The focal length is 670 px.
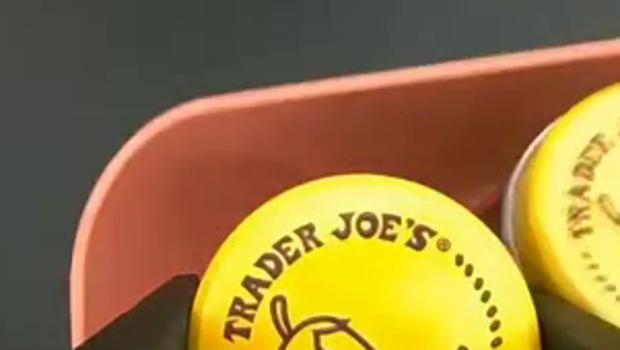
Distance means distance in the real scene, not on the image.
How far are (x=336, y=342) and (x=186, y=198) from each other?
8.6cm

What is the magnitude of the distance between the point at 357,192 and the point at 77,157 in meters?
0.163

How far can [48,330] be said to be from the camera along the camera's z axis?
214 millimetres

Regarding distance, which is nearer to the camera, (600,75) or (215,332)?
(215,332)

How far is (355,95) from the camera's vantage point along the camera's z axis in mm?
145

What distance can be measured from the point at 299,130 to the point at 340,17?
0.096 metres

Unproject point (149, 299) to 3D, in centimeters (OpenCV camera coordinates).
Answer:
(-2.2, 1.7, 9.2)

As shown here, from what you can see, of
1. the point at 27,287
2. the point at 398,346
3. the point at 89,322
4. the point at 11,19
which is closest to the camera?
the point at 398,346

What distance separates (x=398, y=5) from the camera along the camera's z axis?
9.37 inches

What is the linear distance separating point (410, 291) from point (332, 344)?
0.012 meters

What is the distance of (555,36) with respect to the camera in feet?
0.763

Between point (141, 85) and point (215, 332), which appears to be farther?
point (141, 85)

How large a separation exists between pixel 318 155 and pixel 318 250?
0.250ft

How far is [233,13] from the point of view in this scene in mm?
240

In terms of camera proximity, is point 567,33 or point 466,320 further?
point 567,33

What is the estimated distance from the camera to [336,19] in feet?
0.780

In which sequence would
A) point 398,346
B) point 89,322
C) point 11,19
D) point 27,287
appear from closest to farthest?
1. point 398,346
2. point 89,322
3. point 27,287
4. point 11,19

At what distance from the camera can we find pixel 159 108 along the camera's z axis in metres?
0.232

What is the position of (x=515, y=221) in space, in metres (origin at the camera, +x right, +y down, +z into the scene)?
(0.035, 0.008, 0.114)

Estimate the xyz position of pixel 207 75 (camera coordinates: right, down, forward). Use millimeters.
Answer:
(-36, -35, 235)

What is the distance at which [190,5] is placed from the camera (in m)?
0.242

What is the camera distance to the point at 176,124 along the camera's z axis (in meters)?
0.144

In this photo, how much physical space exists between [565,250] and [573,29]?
0.153 metres
